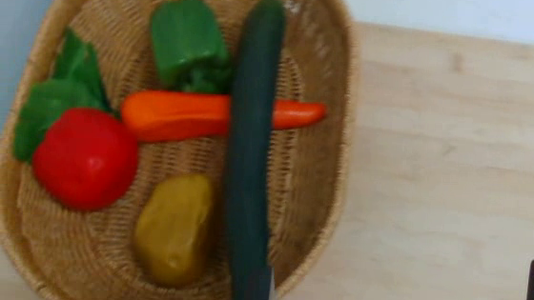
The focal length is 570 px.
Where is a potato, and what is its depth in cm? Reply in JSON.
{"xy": [173, 230], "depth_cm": 43.5}
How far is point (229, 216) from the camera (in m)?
0.42
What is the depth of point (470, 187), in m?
0.52
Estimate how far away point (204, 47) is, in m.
0.48
